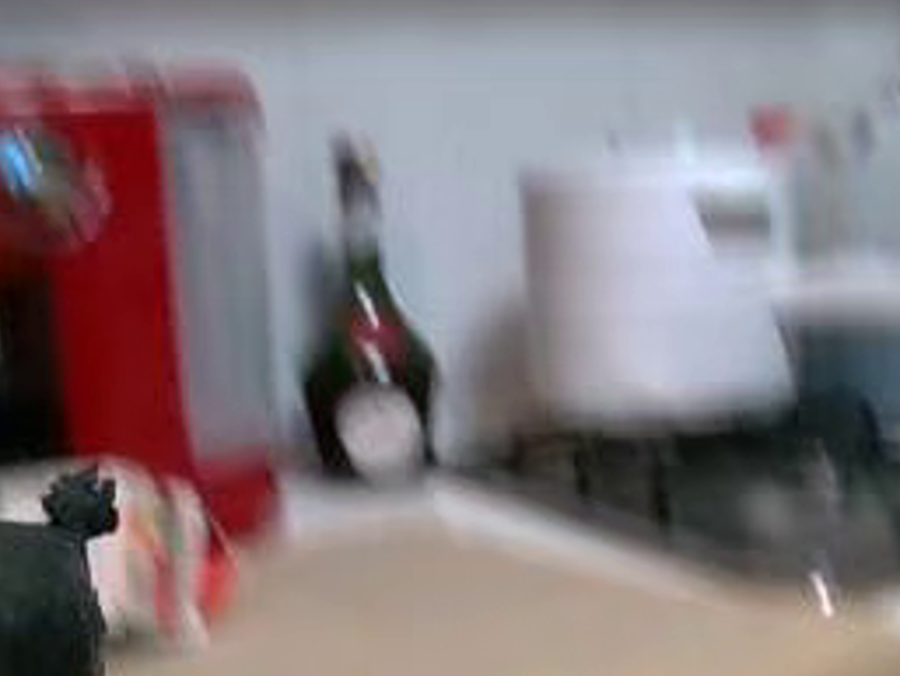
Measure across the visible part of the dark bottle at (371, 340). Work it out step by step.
Actual size ~ 21.7 cm
Edges: (371, 166), (371, 481)
Size in the image = 481 - 166 = 315 px
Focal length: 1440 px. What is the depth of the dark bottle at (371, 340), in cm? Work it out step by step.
Depth = focal length * actual size / size in the image = 1440 * 21.7 / 315 = 99.2 cm
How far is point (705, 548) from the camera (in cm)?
76.0
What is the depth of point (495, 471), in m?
0.997
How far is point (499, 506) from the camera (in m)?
0.939
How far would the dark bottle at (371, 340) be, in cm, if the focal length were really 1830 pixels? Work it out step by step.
Depth = focal length * actual size / size in the image = 1830 * 21.7 / 315 = 126.1 cm
